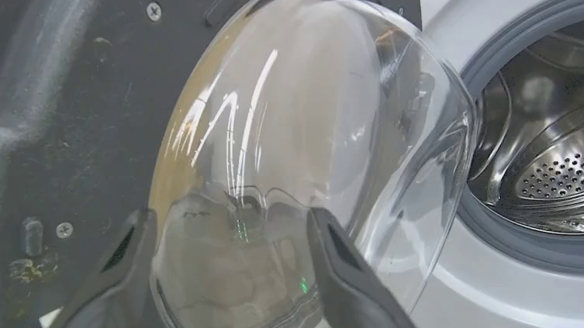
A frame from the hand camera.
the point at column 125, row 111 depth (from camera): 6.8 in.
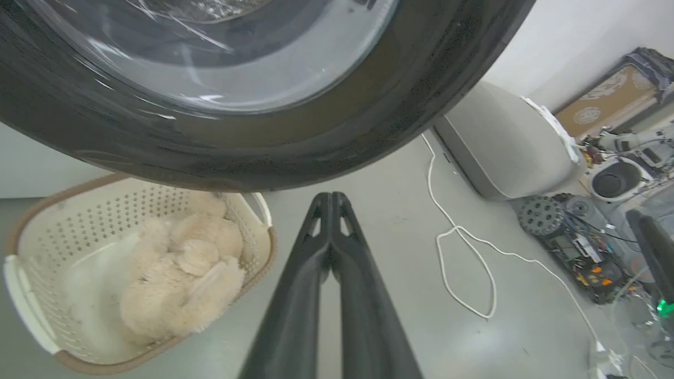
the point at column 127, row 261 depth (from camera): 18.3 in.
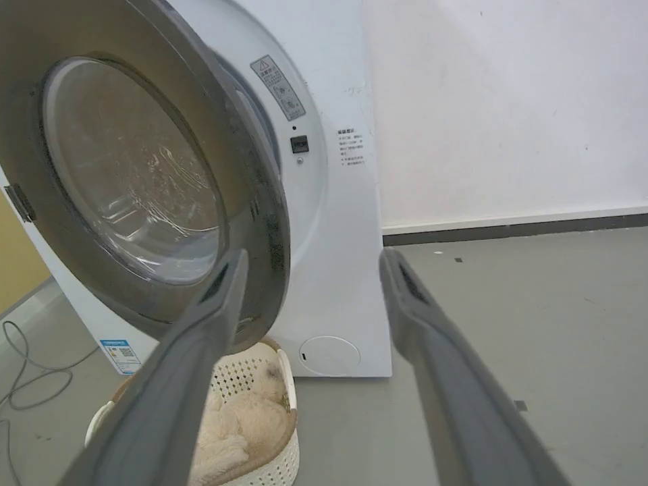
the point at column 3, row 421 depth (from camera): 27.6 in.
